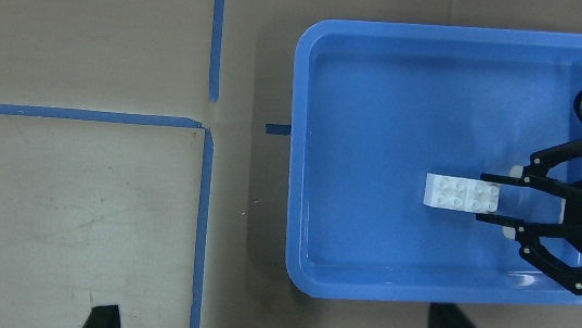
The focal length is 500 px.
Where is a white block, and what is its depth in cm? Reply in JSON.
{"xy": [465, 194], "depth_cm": 50.0}
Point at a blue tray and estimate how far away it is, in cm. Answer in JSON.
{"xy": [398, 102], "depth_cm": 51.8}
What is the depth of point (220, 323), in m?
0.513
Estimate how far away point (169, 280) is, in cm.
51.2
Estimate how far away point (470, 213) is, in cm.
52.0
